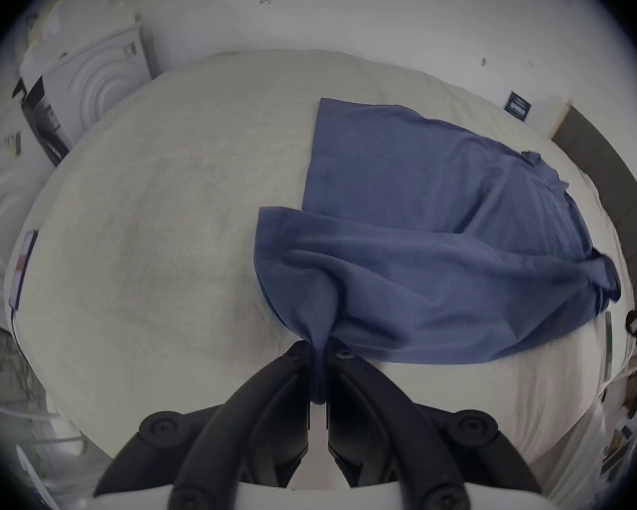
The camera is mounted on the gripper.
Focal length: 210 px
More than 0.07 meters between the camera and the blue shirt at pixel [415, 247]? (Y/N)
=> Y
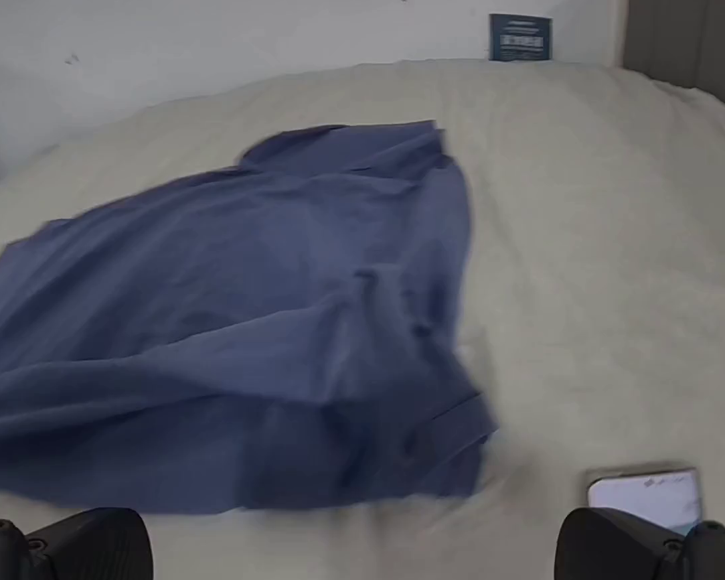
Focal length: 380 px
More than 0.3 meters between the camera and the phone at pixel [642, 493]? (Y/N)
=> N
